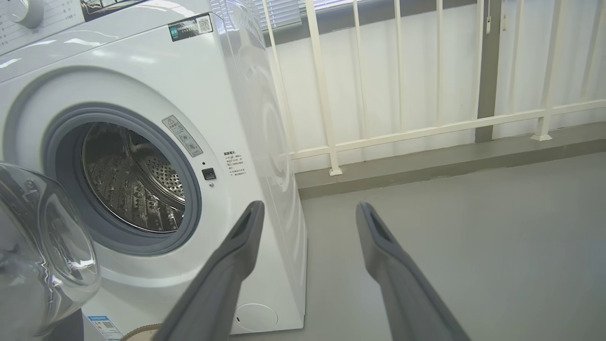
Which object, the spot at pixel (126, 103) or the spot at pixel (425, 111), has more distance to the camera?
The spot at pixel (425, 111)

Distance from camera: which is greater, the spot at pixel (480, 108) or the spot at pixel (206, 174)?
The spot at pixel (480, 108)

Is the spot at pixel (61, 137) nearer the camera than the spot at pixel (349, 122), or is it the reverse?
The spot at pixel (61, 137)

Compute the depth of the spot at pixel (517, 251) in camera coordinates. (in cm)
66 centimeters

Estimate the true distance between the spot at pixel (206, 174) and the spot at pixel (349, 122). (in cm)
89 centimeters

